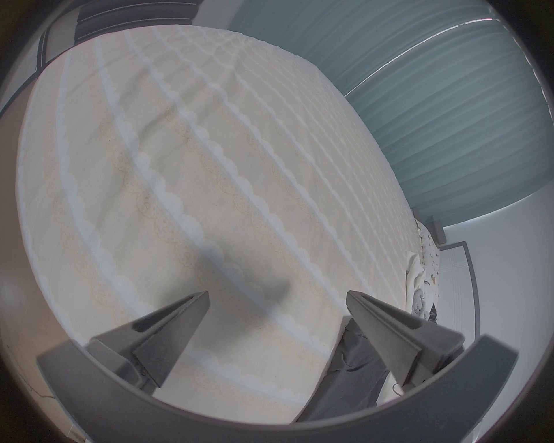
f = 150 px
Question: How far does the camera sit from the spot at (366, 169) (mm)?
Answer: 459 mm.

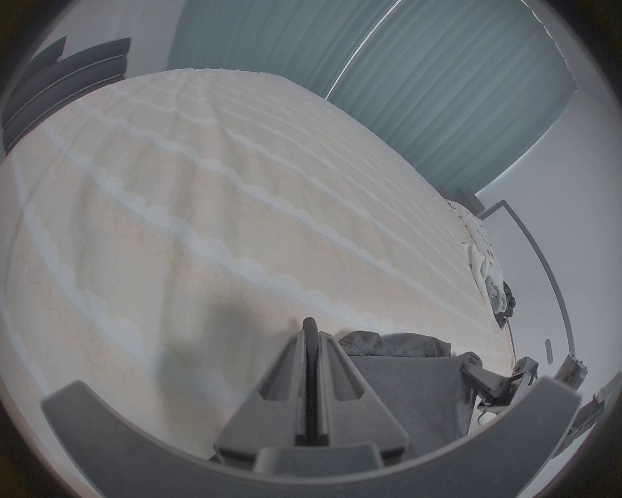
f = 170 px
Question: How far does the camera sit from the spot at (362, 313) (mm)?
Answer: 146 mm.

